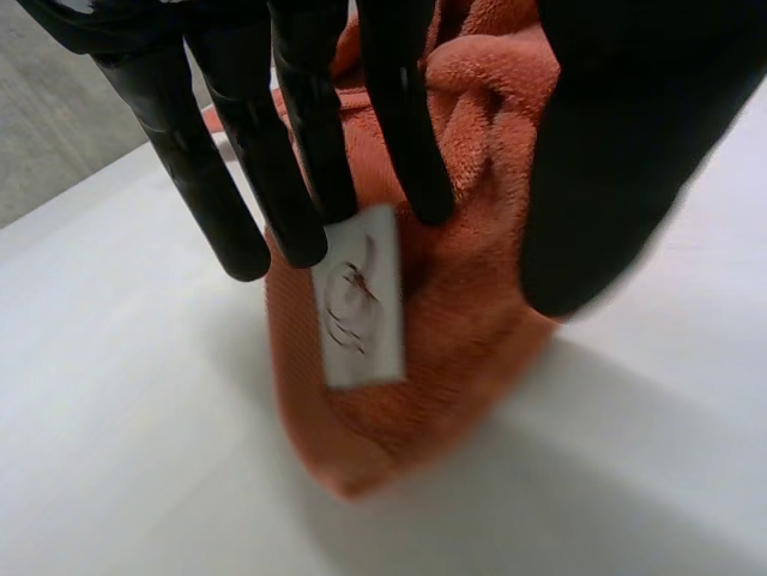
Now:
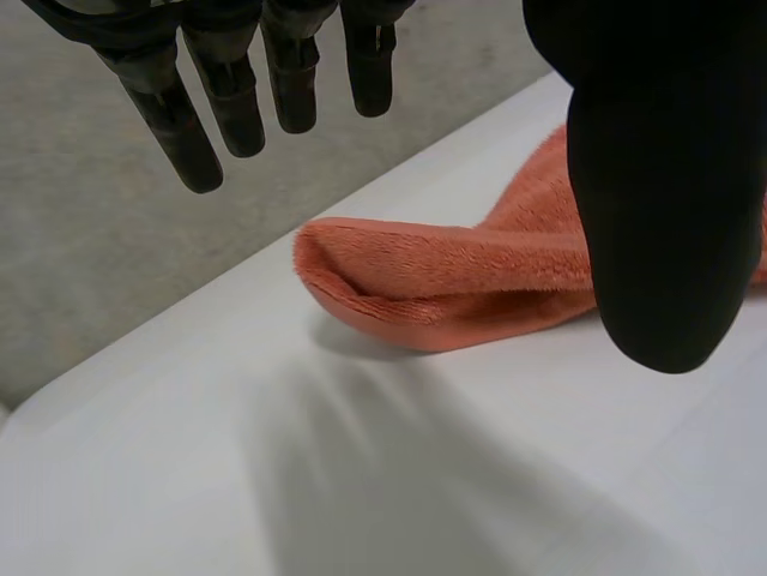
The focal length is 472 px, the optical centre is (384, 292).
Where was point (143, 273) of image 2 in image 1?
out of view
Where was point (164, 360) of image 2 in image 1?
out of view
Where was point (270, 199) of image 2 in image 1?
out of view
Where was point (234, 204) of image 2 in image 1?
out of view
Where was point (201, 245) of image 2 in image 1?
out of view
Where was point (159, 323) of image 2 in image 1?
out of view
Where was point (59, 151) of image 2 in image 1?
out of view
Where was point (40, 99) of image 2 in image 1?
out of view
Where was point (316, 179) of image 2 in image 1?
out of view
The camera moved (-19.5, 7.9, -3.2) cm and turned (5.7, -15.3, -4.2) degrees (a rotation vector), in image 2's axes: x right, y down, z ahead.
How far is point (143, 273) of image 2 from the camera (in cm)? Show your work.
Same point in image 1: out of view, so can't triangulate
Estimated depth ≈ 56.8 cm
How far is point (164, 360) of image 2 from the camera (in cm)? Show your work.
Same point in image 1: out of view, so can't triangulate
Estimated depth ≈ 43.8 cm
